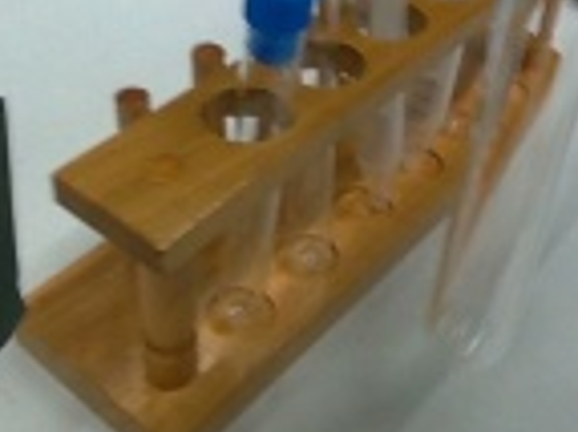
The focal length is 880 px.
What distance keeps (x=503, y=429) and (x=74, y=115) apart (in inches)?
7.78

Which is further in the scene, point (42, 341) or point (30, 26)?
point (30, 26)

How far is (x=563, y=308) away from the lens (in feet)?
0.938

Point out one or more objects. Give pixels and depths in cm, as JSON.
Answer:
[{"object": "wooden tube rack", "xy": [212, 171], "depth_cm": 19.5}]

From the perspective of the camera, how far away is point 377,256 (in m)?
0.280

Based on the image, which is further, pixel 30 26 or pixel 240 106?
pixel 30 26

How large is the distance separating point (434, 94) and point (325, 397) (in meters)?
0.101

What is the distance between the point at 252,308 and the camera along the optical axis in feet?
0.842

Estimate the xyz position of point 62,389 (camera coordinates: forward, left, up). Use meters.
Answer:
(0.255, 0.065, -0.049)

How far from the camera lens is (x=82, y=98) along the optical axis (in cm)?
35.2

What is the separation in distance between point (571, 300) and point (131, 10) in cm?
23.6

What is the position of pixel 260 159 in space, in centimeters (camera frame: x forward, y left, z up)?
(20.0, 0.7, 1.3)

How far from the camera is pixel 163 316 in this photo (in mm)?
221

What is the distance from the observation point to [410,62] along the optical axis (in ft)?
0.766

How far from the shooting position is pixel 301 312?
259mm

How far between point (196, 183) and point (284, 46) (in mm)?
36

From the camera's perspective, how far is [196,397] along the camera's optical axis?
0.777 feet
